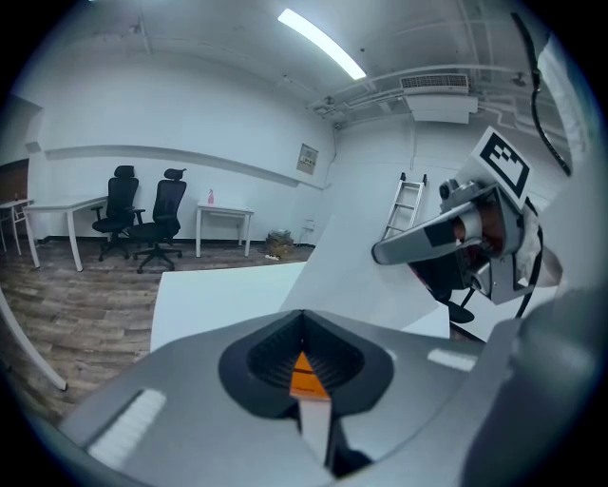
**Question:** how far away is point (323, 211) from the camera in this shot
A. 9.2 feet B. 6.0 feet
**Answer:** A.

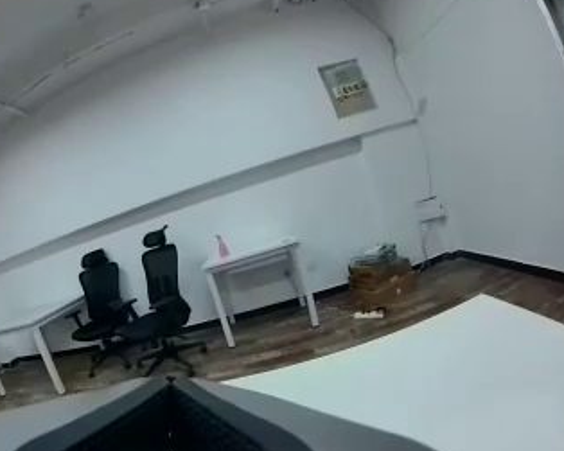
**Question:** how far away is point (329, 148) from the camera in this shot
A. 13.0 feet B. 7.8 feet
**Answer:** B.

